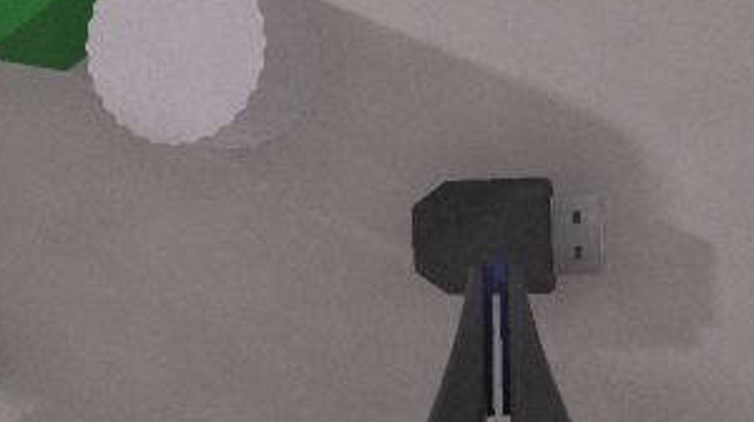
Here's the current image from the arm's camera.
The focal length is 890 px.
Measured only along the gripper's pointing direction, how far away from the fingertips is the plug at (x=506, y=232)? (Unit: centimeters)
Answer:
Approximately 2.0 centimeters
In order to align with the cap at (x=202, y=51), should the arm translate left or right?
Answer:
Left
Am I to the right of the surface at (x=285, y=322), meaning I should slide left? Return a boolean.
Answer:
True
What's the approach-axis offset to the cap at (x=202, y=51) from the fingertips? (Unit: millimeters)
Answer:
Approximately 33 millimeters
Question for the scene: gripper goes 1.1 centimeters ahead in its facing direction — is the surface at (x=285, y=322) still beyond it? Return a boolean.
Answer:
True
